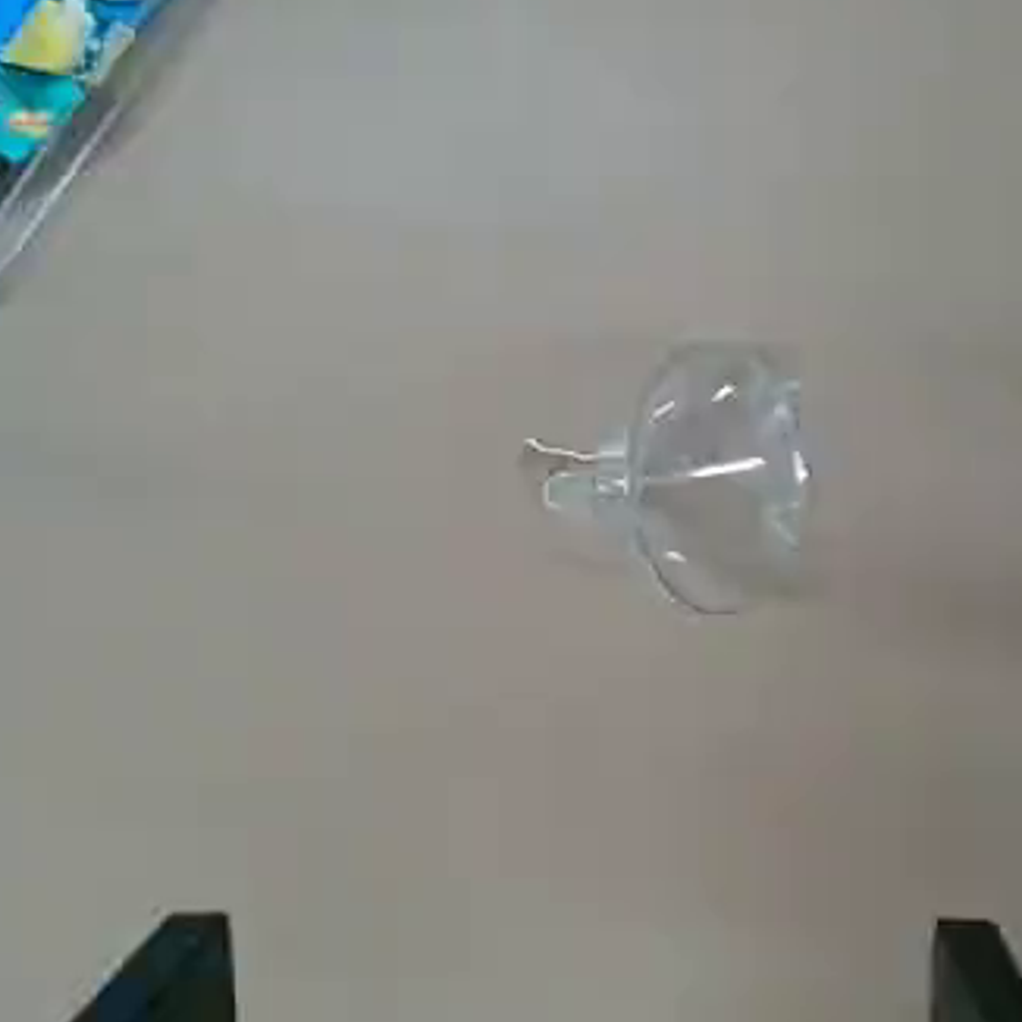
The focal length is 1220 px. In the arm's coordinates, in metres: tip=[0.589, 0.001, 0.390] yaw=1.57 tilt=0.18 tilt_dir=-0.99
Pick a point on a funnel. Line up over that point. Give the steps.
Funnel: pixel (713, 474)
Spot straight below the gripper: (789, 457)
Error right in the picture ≈ -0.035 m
Error up in the picture ≈ -0.009 m
Picture right, in the arm's axes = (cos(yaw), sin(yaw)) = (cos(1.57), sin(1.57)) = (0.001, 1.000)
Picture up, in the arm's axes = (-sin(yaw), cos(yaw)) = (-1.000, 0.001)
Move = error right × picture right + error up × picture up = -0.035 × (0.001, 1.000) + (-0.009) × (-1.000, 0.001) = (0.009, -0.035) m
Target = tip + move = (0.589, 0.001) + (0.009, -0.035) = (0.598, -0.034) m
Distance to move = √(0.009² + (-0.035)²) = 0.036 m
Lined up to begin with (within 0.02 m)? 0.036 ≥ 0.02, so no
